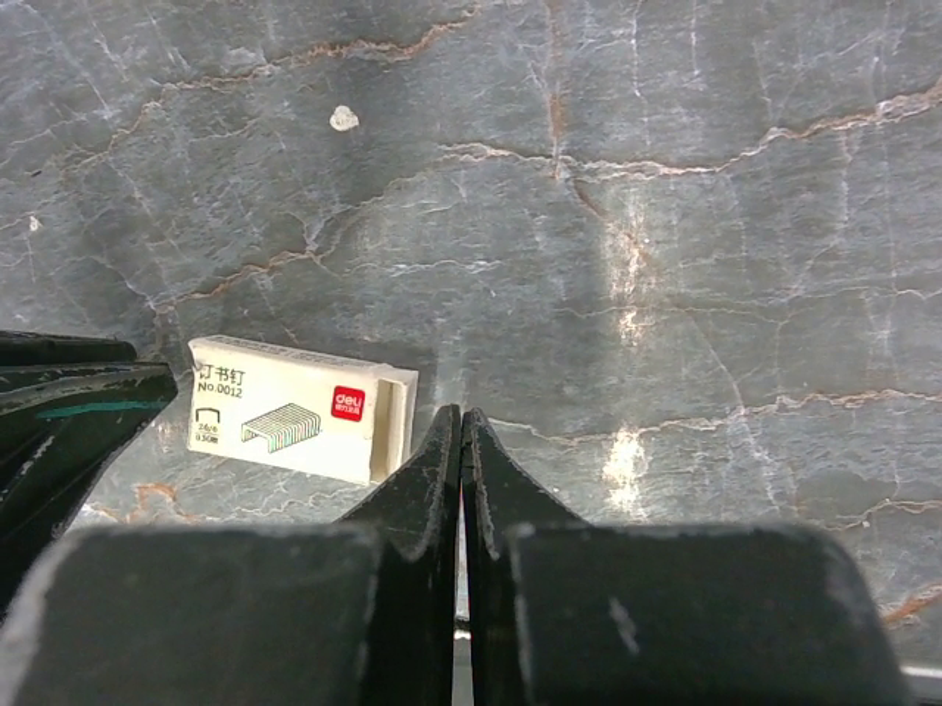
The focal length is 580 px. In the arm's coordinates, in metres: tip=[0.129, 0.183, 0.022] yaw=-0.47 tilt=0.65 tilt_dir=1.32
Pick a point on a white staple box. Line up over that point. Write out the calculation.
White staple box: pixel (295, 409)
Where the gripper would land: (468, 404)
Offset right in the picture: about -0.043 m
Offset up in the picture: about 0.003 m
Picture right, in the arm's axes = (cos(yaw), sin(yaw)) = (cos(-0.47), sin(-0.47)) = (0.892, -0.453)
Picture up, in the arm's axes = (-sin(yaw), cos(yaw)) = (0.453, 0.892)
Move = offset right * picture right + offset up * picture up = -0.043 * (0.892, -0.453) + 0.003 * (0.453, 0.892) = (-0.037, 0.022) m
New position = tip + move = (0.129, 0.183) + (-0.037, 0.022) = (0.092, 0.205) m
Distance to move = sqrt((-0.037)^2 + 0.022^2) = 0.043 m
Already lined up (within 0.02 m)? 0.043 >= 0.02, so no
